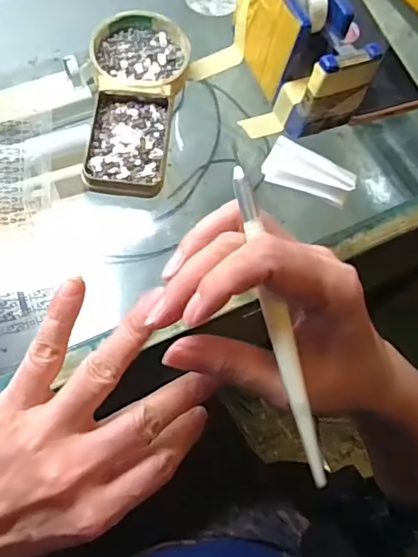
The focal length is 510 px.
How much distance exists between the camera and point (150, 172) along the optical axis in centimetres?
39.0

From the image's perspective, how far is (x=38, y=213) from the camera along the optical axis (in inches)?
14.38

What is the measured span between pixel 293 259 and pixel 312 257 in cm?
1.0

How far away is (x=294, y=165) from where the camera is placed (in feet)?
1.343

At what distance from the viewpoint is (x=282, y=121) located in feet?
1.421

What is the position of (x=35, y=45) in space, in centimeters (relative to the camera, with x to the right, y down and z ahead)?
(-23.4, -31.0, 67.0)

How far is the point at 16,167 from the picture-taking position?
14.90 inches

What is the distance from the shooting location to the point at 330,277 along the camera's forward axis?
0.215 metres

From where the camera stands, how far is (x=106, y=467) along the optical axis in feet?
0.712

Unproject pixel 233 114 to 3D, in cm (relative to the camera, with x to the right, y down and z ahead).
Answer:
(2.7, -20.3, 64.8)

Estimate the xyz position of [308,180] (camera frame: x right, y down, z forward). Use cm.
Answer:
(7.4, -7.4, 40.5)

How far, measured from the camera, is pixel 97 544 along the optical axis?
0.491 meters

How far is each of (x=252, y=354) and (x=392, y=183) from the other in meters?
0.497

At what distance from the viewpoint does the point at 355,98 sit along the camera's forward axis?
40.6cm

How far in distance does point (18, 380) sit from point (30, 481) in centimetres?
4.2

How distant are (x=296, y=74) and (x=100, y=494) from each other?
34.1 centimetres
